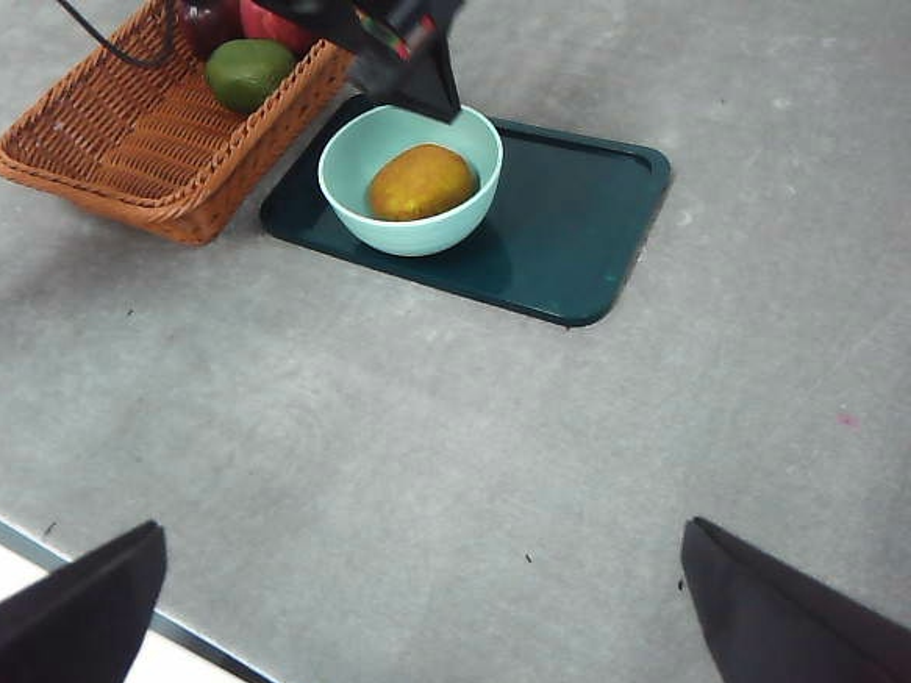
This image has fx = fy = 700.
### Calculate the end-effector-frame translation, excluding approach, that aligns the gripper with the golden oval fruit. In m, please. Answer in JSON. Use signs: + is left and down.
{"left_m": 0.002, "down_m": -0.021}

### The plate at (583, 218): left or right of the hand? Answer in JSON.
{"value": "right"}

### How far is the bowl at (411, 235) laterally from where the fingertips are? In m, please. Answer in JSON. Positive means left.
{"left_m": 0.007}

### How far must you still advance to be level with the golden oval fruit? In m, please. Answer in JSON.
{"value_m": 0.369}

### What forward advance puts the fingertips level with the plate? In m, please. Answer in JSON.
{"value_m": 0.383}

